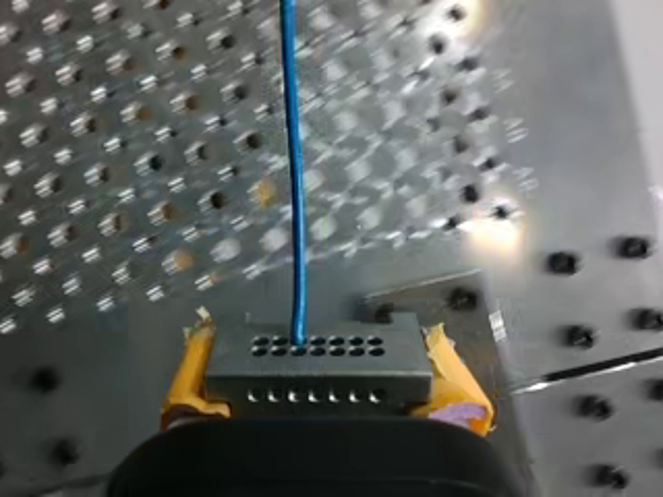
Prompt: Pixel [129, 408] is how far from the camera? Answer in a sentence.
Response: The range from the camera to pixel [129, 408] is 24.5 centimetres.

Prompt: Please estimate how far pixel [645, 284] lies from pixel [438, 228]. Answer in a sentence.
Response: Measured point to point, pixel [645, 284] and pixel [438, 228] are 8.6 centimetres apart.

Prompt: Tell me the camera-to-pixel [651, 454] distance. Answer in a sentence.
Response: The range from the camera to pixel [651, 454] is 25.9 centimetres.

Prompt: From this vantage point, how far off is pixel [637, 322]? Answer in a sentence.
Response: In this image, the depth of pixel [637, 322] is roughly 25.7 centimetres.

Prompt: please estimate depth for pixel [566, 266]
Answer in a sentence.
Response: From the lens, pixel [566, 266] is about 25.4 centimetres away.

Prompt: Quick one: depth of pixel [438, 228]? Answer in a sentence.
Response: Looking through the camera, pixel [438, 228] is about 25.1 centimetres away.

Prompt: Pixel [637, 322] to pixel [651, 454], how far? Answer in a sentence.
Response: The Euclidean distance from pixel [637, 322] to pixel [651, 454] measures 5.5 centimetres.

